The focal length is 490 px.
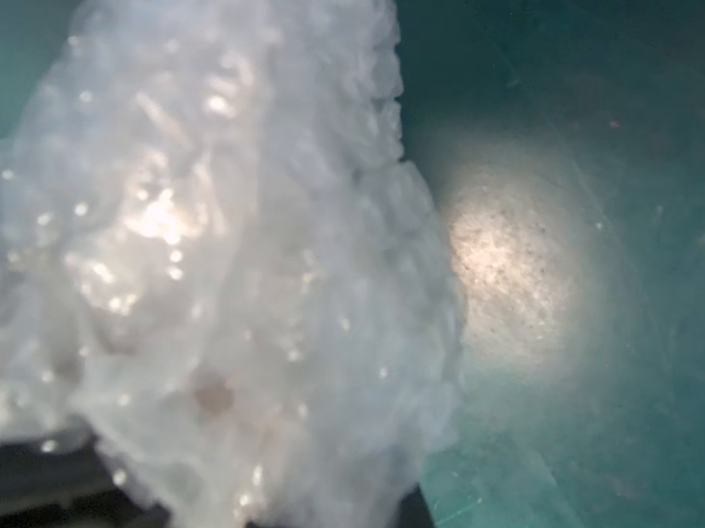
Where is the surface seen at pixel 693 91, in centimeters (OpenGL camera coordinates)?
(7.7, 3.7, -11.0)

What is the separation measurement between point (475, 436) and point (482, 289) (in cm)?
5.4

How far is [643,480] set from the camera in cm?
16.5

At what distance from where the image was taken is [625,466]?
0.539 feet

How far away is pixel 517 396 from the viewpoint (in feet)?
0.535

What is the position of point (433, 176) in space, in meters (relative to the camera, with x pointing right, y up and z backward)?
(0.022, 0.024, -0.135)

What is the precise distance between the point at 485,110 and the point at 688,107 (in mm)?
44

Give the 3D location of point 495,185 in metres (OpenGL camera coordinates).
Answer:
(0.038, 0.021, -0.132)

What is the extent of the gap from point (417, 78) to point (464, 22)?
0.017 meters

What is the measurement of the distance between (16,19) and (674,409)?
0.227 m

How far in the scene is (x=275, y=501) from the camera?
0.073 meters

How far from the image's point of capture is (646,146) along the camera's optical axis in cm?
11.8

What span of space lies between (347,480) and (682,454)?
127mm

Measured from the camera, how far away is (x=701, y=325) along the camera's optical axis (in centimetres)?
13.7

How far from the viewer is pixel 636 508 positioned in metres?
0.171

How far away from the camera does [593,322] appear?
5.67 inches

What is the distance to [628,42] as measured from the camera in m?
0.108

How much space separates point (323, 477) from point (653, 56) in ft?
0.352
